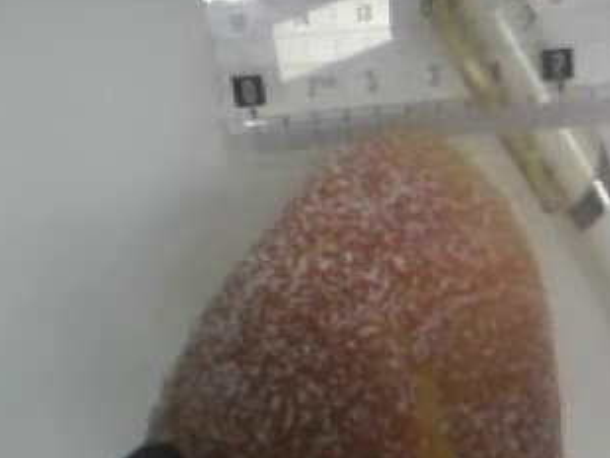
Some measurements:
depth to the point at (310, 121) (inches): 6.5
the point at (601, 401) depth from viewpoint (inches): 6.9
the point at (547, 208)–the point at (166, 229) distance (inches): 2.6
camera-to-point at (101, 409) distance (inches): 7.2
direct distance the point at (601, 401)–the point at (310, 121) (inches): 2.9
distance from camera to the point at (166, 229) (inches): 6.8
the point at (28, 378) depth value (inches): 7.1
